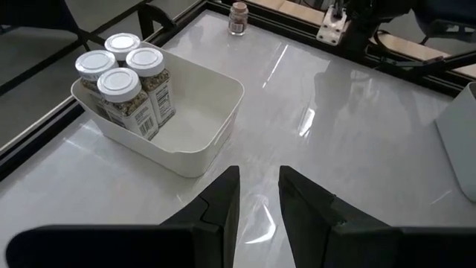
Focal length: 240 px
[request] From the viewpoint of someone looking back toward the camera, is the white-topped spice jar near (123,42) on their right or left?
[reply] right
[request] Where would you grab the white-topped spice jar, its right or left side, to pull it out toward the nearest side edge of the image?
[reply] left
